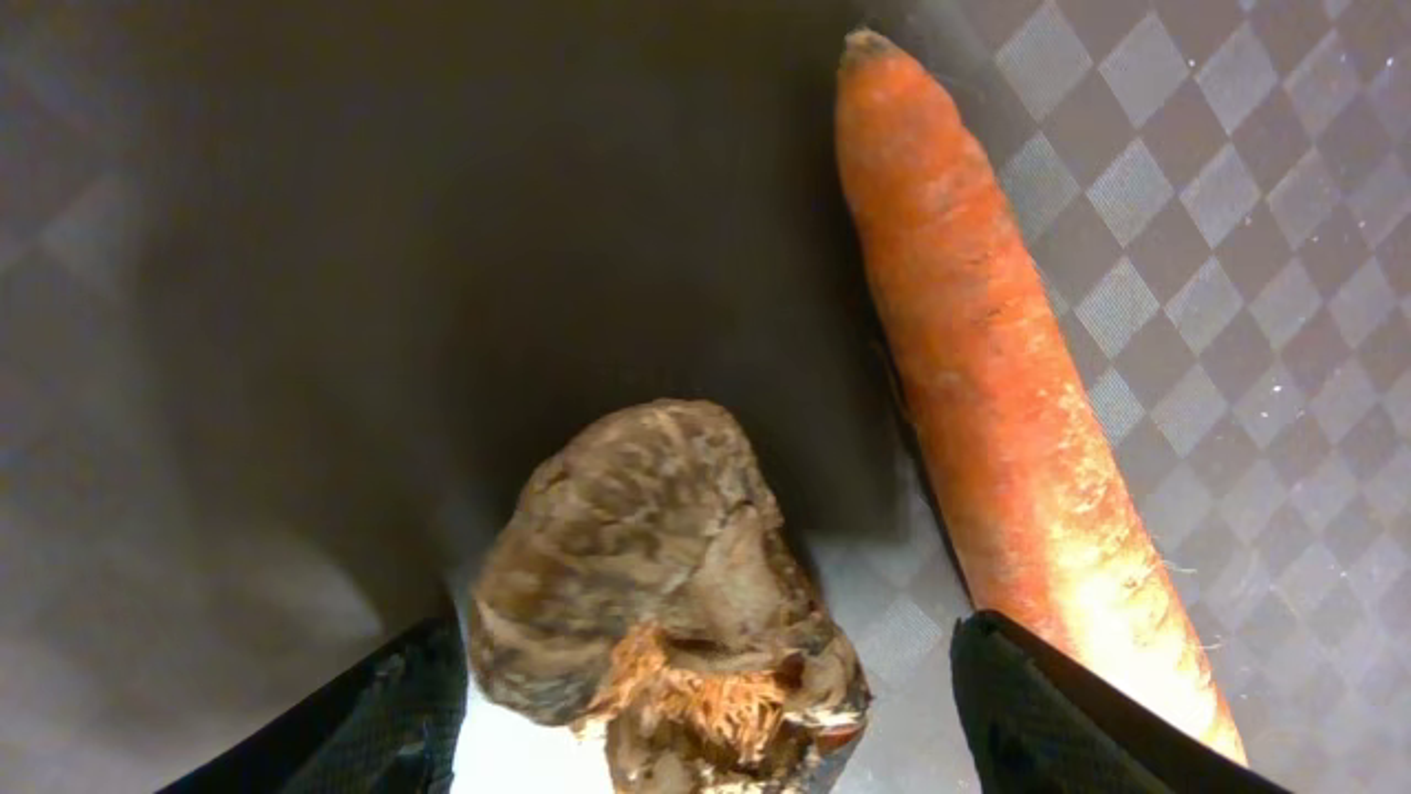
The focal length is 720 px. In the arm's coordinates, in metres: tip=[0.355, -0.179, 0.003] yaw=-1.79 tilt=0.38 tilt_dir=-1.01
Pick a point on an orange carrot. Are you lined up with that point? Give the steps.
Orange carrot: pixel (1061, 563)
Where the gripper would land: (704, 652)
Gap right in the picture ~ 0.045 m
Gap up in the picture ~ 0.012 m
Picture right, in the arm's axes = (cos(yaw), sin(yaw)) = (cos(-1.79), sin(-1.79)) = (-0.217, -0.976)
Picture up, in the arm's axes = (-sin(yaw), cos(yaw)) = (0.976, -0.217)
Move = gap right * picture right + gap up * picture up = 0.045 * (-0.217, -0.976) + 0.012 * (0.976, -0.217) = (0.002, -0.047) m
Target = tip + move = (0.355, -0.179) + (0.002, -0.047) = (0.357, -0.226) m
Distance to move = sqrt(0.002**2 + (-0.047)**2) = 0.047 m
Lined up (within 0.02 m)? 0.047 >= 0.02, so no
